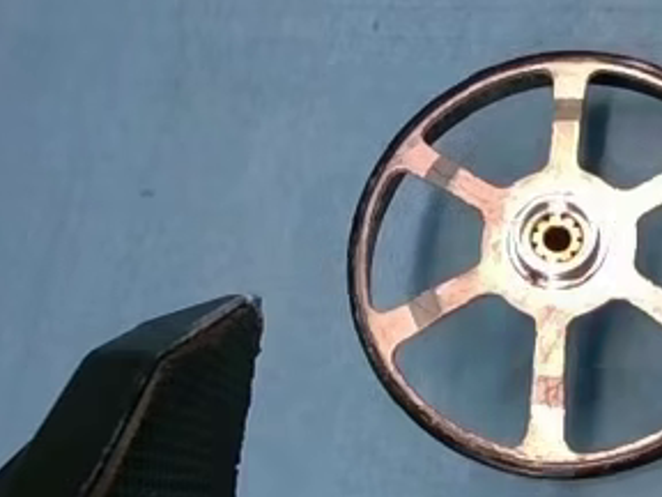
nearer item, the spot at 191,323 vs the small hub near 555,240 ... The spot at 191,323.
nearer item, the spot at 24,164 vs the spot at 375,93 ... The spot at 375,93.
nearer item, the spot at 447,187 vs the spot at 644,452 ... The spot at 644,452.
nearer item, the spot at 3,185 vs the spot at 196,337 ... The spot at 196,337.
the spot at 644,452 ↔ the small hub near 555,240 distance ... 4.0 centimeters.
